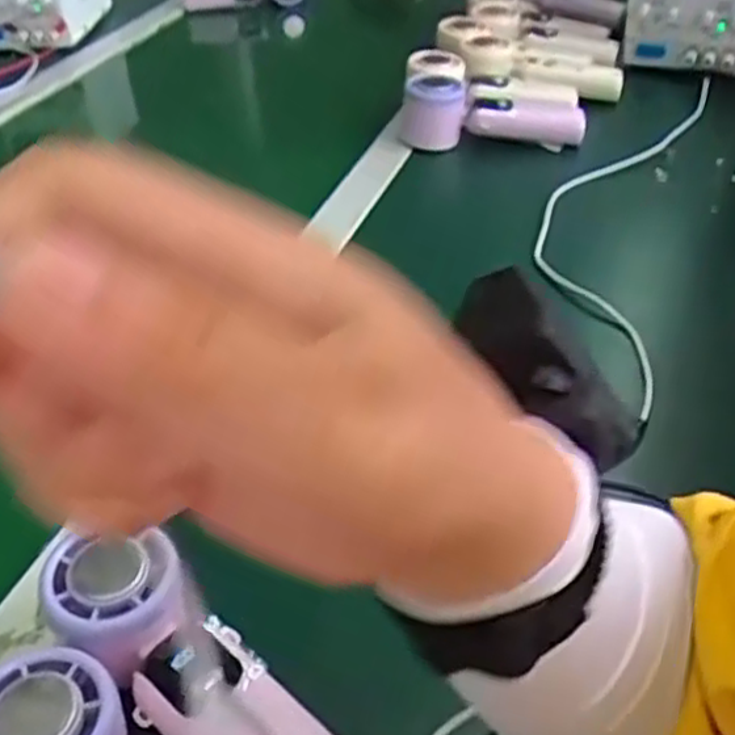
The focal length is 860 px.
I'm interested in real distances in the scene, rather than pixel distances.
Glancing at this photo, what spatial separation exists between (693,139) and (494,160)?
0.182m

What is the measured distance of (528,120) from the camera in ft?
2.491

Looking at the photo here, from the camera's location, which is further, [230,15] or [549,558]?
[230,15]

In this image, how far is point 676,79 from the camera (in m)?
0.900

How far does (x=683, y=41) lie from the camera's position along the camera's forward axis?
0.892m

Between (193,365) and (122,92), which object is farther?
(122,92)

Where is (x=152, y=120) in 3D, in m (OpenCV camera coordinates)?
(-0.332, -0.384, 1.341)

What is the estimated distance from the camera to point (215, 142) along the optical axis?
56.68 inches

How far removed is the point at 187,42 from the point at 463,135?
658 mm

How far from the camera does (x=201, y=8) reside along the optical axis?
1228mm

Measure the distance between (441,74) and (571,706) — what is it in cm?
65.6

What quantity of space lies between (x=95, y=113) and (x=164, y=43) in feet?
0.477

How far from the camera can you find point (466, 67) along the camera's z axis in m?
0.841

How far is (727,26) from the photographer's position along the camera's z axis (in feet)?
2.676

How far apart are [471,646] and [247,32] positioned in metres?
1.216

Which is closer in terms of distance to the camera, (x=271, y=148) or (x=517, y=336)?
(x=517, y=336)

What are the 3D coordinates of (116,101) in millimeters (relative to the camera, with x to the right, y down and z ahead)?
(-372, -395, 1284)

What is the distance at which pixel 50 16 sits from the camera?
106.7 centimetres

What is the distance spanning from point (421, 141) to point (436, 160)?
2.3cm

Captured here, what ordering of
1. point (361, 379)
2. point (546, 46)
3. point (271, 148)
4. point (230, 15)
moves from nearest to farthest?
point (361, 379), point (546, 46), point (230, 15), point (271, 148)

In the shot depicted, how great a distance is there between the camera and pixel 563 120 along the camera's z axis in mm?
758

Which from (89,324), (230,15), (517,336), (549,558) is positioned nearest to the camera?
(89,324)

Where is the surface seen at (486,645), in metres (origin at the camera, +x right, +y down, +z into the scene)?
(0.030, 0.069, 0.218)
